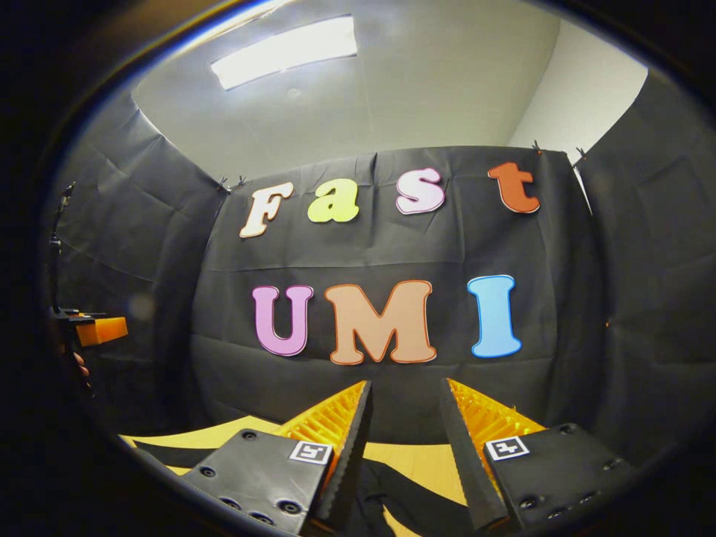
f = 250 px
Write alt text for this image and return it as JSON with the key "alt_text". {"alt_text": "Fisheye view of a gripper with two fingers in front of black cloth bearing colorful letters that read Fast UMI"}
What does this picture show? It is a fisheye view past two gripper fingers toward colorful letters spelling "Fast UMI" on a black cloth backdrop.
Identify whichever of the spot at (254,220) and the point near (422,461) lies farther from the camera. the spot at (254,220)
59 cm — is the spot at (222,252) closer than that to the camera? no
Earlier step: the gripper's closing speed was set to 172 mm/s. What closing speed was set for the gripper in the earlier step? 172 mm/s
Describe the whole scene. A two-fingered gripper with orange and black parts reaches into view from the bottom, with a small black-and-white marker on each side. Ahead of it, black cloth hangs with large colorful letters in two rows reading "Fast" and "UMI". Above the cloth are a pale ceiling and a bright rectangular light.
